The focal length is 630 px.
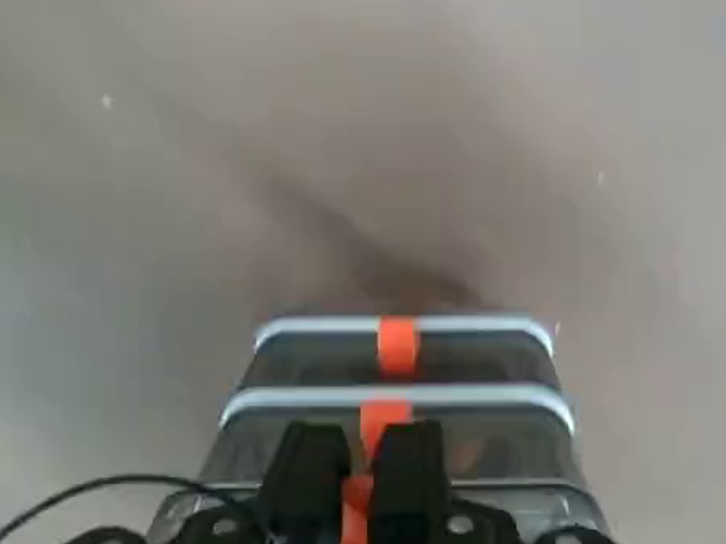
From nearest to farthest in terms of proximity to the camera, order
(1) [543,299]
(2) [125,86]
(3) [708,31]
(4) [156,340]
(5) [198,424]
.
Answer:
(3) [708,31] → (2) [125,86] → (1) [543,299] → (4) [156,340] → (5) [198,424]

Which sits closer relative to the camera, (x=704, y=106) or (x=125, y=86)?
(x=704, y=106)

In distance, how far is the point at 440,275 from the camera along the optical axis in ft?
0.86

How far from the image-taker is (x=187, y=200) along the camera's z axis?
0.849ft

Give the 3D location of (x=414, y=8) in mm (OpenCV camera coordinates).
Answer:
(18, -91, 215)

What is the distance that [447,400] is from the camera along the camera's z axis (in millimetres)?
223

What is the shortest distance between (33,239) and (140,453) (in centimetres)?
12.2

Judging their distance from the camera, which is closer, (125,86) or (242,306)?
(125,86)

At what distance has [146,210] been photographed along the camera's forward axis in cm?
26.3

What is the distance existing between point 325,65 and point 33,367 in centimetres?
20.4

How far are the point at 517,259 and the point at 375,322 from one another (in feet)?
0.21

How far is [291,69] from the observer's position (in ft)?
0.75

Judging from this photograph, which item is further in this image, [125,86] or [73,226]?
[73,226]

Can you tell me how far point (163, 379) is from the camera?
30.4 centimetres

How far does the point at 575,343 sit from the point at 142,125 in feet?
0.66

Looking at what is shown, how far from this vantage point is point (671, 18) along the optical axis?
0.21m

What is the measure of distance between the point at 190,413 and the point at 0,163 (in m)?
0.14

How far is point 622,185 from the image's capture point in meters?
0.23

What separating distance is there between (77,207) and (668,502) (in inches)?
12.20

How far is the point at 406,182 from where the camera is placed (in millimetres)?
245

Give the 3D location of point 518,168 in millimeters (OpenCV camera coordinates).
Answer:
(60, -40, 237)

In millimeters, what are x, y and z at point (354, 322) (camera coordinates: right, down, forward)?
(-3, 21, 271)

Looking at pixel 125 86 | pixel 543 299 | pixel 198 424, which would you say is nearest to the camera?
pixel 125 86
